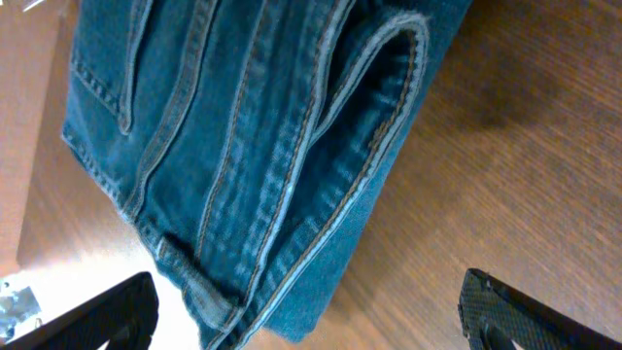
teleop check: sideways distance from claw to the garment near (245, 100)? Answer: Estimate: 2.4 cm to the left.
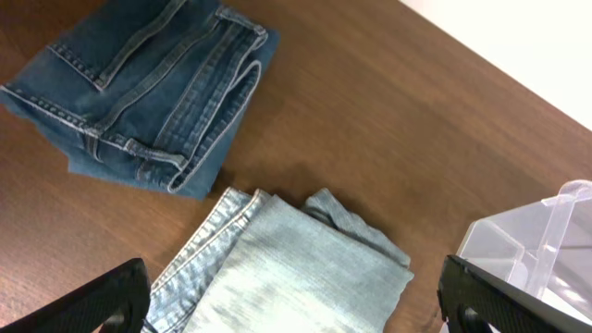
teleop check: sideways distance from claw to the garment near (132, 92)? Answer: Estimate: 16.8 cm to the left.
